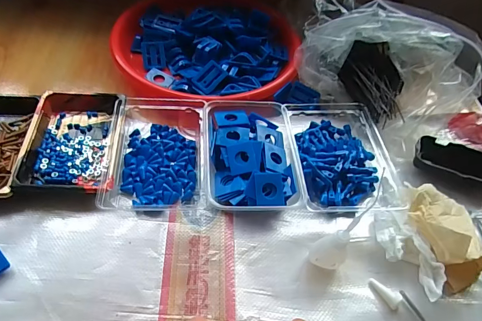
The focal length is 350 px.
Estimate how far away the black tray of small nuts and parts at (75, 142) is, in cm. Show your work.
Opposite edges: (14, 183), (124, 97)
Actual size ≈ 17.5 cm
Size in the image = √((124 − 14)² + (183 − 97)²) = 140 px
Distance from the camera = focal length × actual size / size in the image = 350 × 17.5 / 140 = 43.8 cm
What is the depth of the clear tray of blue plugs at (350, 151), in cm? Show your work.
Opposite edges: (284, 105), (402, 205)
Actual size ≈ 20.2 cm
Size in the image = √((402 − 284)² + (205 − 105)²) = 155 px
Distance from the camera = focal length × actual size / size in the image = 350 × 20.2 / 155 = 45.6 cm
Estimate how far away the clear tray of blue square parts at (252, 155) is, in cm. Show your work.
Opposite edges: (252, 102), (252, 210)
Actual size ≈ 13.6 cm
Size in the image = 210 − 102 = 108 px
Distance from the camera = focal length × actual size / size in the image = 350 × 13.6 / 108 = 44.1 cm
